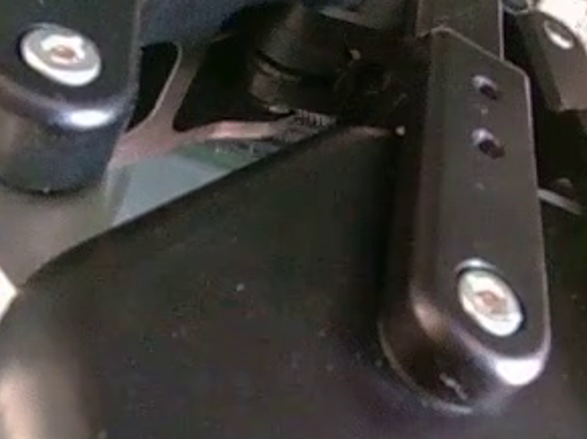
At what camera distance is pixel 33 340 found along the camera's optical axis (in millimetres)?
56

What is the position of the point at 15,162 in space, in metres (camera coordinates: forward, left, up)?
(0.071, 0.024, 0.005)

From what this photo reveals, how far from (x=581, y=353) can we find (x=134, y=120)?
0.182 feet

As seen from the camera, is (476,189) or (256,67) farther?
(256,67)

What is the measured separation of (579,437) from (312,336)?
23mm

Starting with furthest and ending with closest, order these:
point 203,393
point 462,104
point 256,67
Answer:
point 256,67 > point 462,104 > point 203,393

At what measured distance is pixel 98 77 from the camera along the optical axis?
72 millimetres

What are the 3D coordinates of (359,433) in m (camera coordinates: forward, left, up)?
(0.057, -0.005, -0.015)

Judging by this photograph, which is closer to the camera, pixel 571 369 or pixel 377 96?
pixel 571 369

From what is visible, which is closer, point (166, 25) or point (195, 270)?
point (195, 270)

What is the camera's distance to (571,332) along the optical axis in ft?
0.238

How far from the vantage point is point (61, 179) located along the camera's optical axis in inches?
2.87

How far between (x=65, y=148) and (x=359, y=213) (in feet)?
0.086

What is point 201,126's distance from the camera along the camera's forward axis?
0.104m

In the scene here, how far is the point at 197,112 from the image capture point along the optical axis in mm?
103

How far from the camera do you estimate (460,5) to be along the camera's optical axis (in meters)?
0.108

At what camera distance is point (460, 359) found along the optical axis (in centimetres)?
5.9

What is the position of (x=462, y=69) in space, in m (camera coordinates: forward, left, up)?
(0.091, -0.019, 0.017)

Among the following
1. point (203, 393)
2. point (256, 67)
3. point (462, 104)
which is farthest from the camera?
point (256, 67)

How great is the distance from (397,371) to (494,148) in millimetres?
31

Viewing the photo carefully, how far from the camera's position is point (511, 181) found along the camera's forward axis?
78 mm

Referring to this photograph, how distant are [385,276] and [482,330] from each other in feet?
0.036
